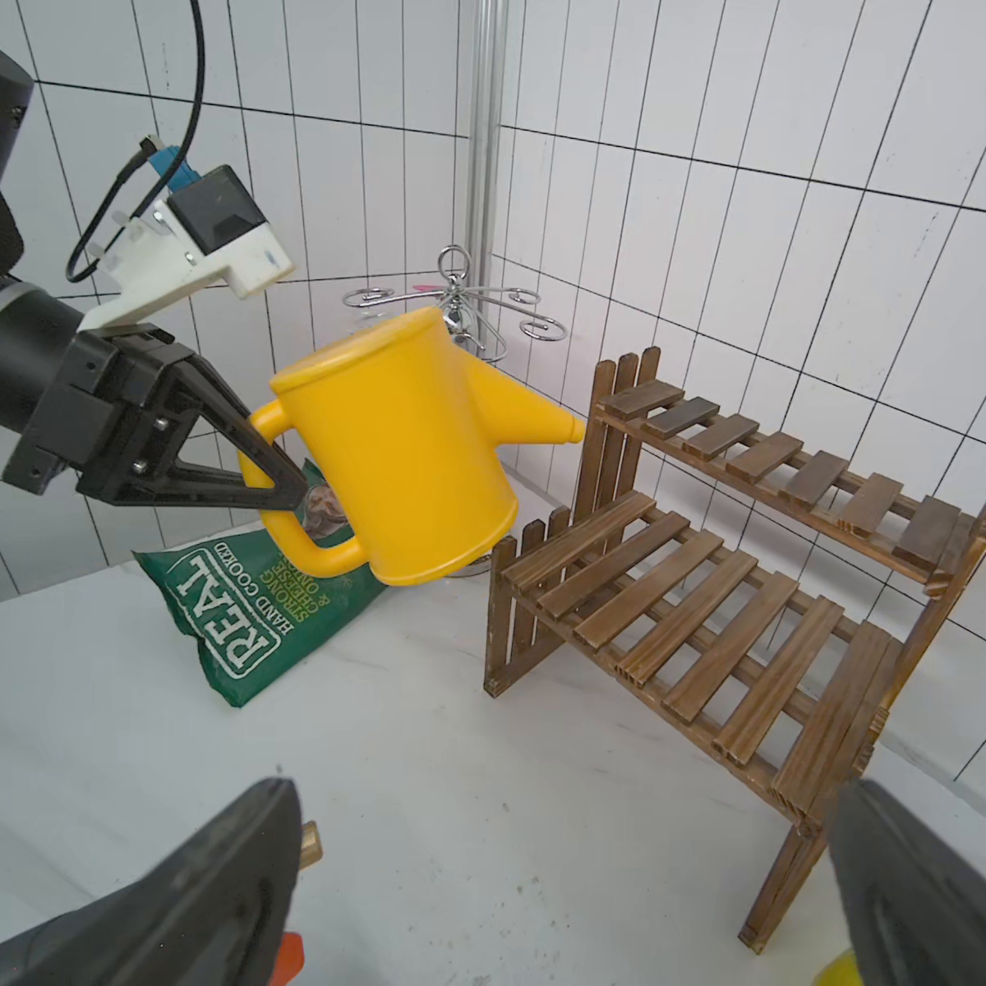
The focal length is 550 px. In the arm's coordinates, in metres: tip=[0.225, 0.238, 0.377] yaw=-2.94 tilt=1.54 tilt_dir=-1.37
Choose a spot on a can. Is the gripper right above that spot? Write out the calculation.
Can: pixel (406, 463)
Spot straight below the gripper: below the picture
Gap right in the picture ≈ -0.075 m
Gap up in the picture ≈ 0.173 m
Picture right, in the arm's axes = (cos(yaw), sin(yaw)) = (cos(-2.94), sin(-2.94)) = (-0.980, -0.200)
Picture up, in the arm's axes = (-sin(yaw), cos(yaw)) = (0.200, -0.980)
Move = gap right * picture right + gap up * picture up = -0.075 * (-0.980, -0.200) + 0.173 * (0.200, -0.980) = (0.108, -0.155) m
New position = tip + move = (0.225, 0.238) + (0.108, -0.155) = (0.333, 0.083) m
Distance to move = sqrt(0.108^2 + (-0.155)^2) = 0.189 m
Lined up (within 0.02 m)? 0.189 >= 0.02, so no
